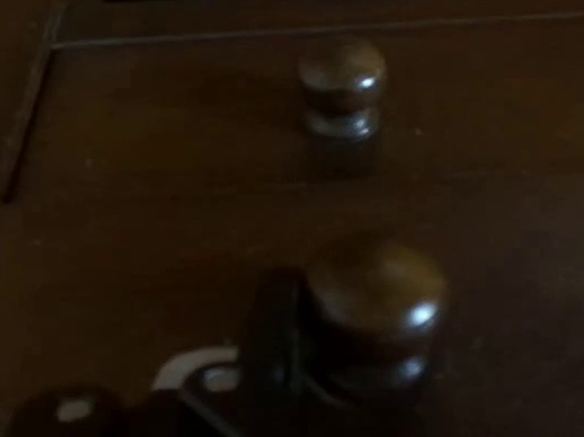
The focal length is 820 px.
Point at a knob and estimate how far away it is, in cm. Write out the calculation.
Pixel: (344, 62)
Edge pixels: (342, 38), (342, 138)
Span in the image = 138 - 38 = 100 px
Real span ≈ 2.9 cm
Depth = focal length × real span / span in the image = 820 × 2.9 / 100 = 23.8 cm
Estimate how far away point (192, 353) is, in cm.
17.4
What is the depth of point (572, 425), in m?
0.16
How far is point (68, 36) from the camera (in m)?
0.27
